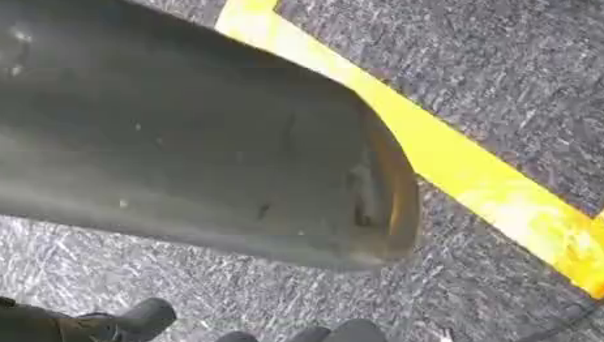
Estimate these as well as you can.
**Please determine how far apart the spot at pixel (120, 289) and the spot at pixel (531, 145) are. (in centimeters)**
Approximately 64.4 centimetres.

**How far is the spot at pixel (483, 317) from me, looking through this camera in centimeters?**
Around 65.7 centimetres.

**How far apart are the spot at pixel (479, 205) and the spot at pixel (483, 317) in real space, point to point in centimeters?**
I'd say 13.0 centimetres.

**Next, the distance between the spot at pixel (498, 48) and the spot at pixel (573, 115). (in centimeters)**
About 9.8 centimetres apart.

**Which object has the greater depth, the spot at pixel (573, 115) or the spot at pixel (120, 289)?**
That's the spot at pixel (120, 289).

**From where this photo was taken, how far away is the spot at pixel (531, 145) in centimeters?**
The camera is 60.9 centimetres from the spot at pixel (531, 145).

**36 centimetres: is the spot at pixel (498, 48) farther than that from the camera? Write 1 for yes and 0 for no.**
1

